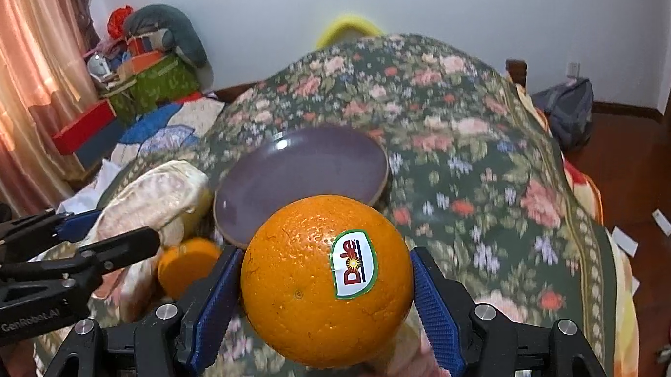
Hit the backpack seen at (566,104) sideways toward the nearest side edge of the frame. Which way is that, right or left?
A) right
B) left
A
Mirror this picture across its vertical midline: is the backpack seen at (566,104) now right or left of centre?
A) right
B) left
B
